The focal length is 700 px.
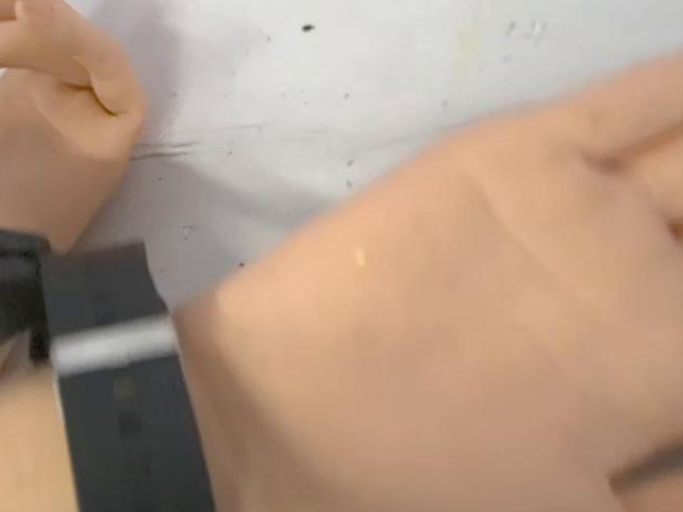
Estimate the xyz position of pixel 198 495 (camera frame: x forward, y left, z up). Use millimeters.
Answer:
(104, 22, -34)

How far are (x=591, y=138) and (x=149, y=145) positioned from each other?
5.17 inches

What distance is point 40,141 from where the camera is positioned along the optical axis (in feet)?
0.670

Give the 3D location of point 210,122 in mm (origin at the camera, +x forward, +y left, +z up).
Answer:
(227, 44, 41)

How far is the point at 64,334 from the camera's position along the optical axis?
0.376 ft

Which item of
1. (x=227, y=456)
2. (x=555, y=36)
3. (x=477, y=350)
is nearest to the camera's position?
(x=227, y=456)

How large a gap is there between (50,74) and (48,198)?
37 mm

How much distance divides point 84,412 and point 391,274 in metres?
0.070

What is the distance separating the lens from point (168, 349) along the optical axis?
0.118 m

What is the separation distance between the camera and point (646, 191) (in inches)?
6.47

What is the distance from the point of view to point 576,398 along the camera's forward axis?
0.153m

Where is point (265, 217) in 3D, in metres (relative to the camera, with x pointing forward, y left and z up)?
(0.210, 0.024, 0.011)

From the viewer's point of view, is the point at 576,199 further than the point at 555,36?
No

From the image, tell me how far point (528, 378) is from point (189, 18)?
0.164 metres

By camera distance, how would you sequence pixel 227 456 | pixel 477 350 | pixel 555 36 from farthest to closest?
pixel 555 36 → pixel 477 350 → pixel 227 456

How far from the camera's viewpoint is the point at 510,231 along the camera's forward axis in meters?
0.159

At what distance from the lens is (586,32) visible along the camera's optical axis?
8.24 inches

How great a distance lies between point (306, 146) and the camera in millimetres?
216

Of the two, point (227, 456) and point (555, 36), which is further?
point (555, 36)

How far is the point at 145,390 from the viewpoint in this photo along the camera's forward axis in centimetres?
11.2

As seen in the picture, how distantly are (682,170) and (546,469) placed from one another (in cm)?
6.3
